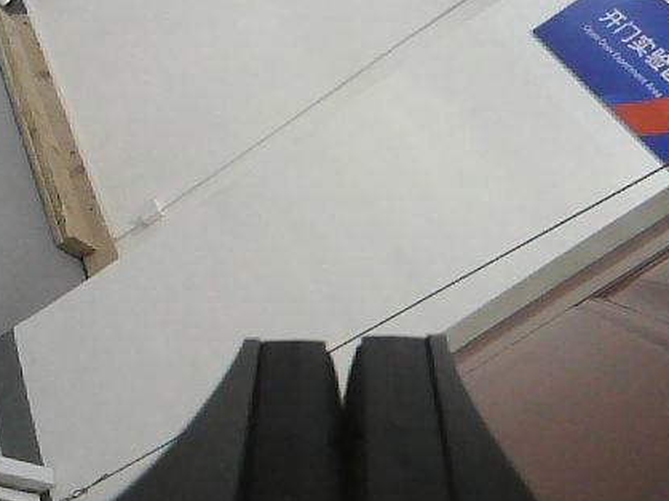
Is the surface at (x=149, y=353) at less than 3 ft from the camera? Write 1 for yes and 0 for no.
0
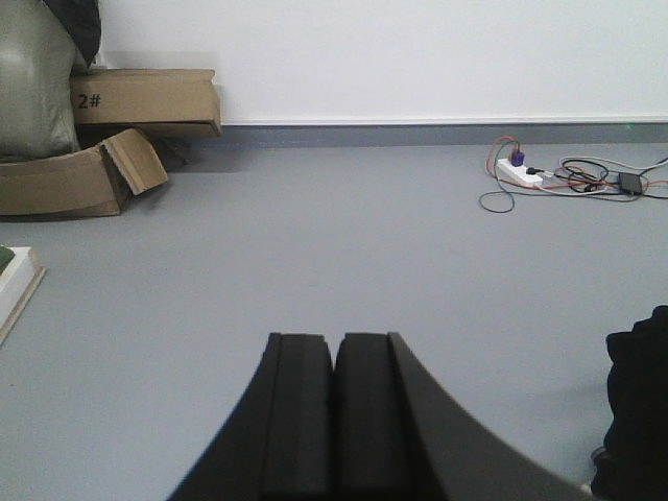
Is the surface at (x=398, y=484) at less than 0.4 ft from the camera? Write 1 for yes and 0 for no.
1
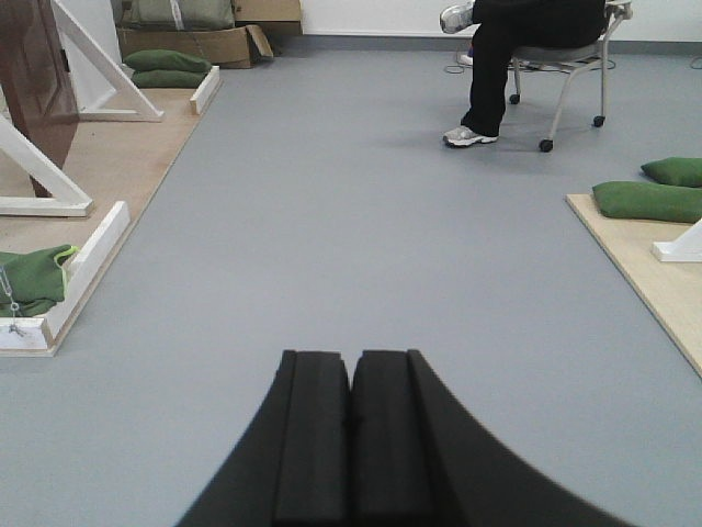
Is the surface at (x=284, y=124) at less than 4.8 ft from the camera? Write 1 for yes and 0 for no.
0
